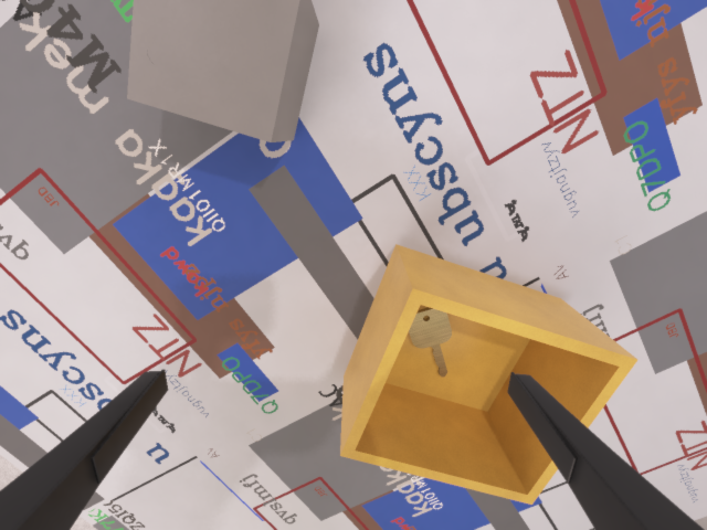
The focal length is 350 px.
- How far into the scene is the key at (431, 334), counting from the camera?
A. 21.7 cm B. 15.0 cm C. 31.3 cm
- A. 21.7 cm
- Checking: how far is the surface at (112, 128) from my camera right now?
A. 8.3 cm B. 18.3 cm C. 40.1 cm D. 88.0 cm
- B. 18.3 cm
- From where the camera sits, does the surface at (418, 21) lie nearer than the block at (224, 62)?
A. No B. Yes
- A. No
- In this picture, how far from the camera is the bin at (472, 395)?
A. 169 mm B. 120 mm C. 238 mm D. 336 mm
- C. 238 mm
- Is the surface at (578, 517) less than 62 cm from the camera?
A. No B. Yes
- B. Yes
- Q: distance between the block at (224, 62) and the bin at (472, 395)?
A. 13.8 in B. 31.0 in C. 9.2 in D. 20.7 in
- C. 9.2 in
